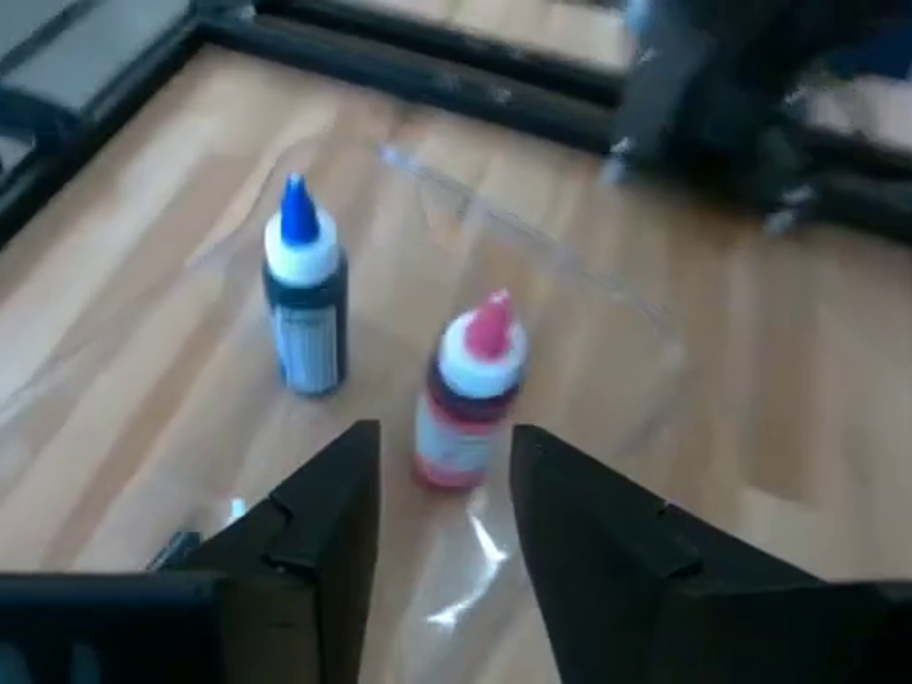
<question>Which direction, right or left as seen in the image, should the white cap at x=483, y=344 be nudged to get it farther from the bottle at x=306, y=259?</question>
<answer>Right.</answer>
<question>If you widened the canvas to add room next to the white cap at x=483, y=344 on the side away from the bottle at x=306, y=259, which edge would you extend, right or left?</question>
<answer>Right.</answer>
